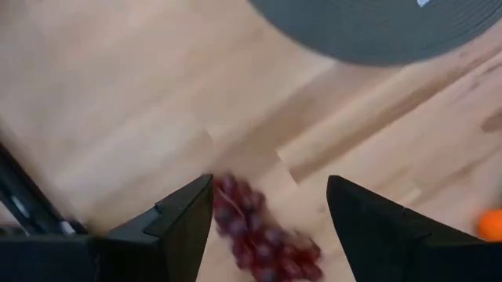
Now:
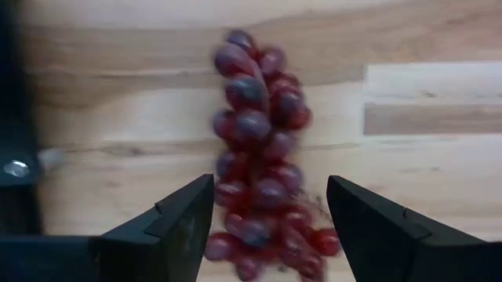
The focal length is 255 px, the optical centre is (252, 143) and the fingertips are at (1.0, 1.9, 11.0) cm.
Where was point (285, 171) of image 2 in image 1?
[266, 234]
